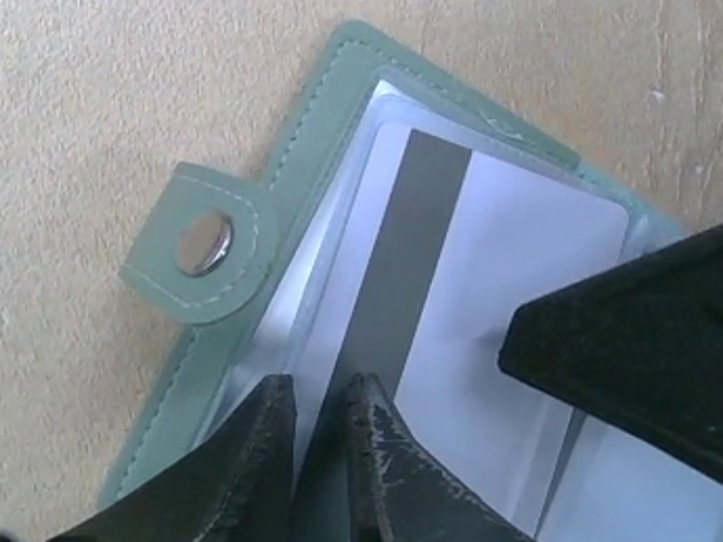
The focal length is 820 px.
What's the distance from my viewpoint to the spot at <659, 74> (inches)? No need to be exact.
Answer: Around 7 in.
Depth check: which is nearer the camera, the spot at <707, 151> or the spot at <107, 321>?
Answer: Going with the spot at <107, 321>.
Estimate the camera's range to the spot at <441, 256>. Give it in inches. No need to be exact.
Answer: The camera is 6 in from the spot at <441, 256>.
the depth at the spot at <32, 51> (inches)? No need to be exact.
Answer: About 6 in.
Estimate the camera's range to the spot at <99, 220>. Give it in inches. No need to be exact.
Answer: Roughly 6 in.
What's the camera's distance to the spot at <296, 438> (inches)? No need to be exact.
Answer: That's 6 in.
